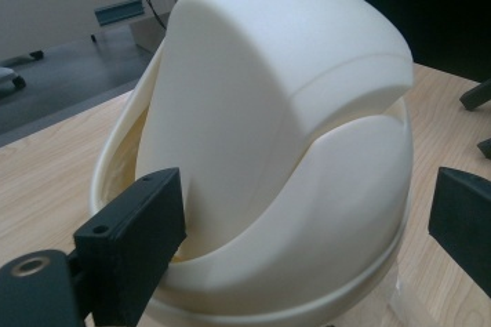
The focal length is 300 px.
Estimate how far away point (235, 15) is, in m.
0.084
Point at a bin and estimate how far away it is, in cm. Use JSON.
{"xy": [273, 157], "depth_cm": 8.3}
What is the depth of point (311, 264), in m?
0.080
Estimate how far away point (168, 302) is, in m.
0.081
